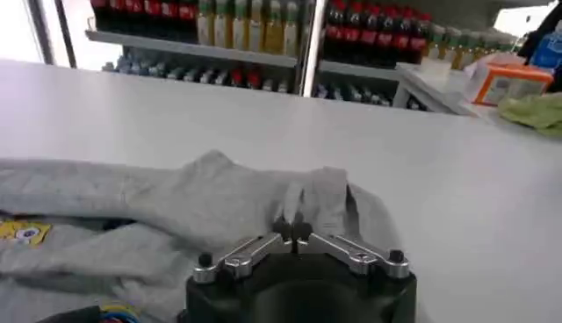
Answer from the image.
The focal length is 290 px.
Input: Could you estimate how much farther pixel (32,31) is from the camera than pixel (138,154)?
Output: 144.0 cm
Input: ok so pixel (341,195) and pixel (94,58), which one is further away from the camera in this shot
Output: Pixel (94,58)
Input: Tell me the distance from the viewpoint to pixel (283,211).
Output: 24.6 cm
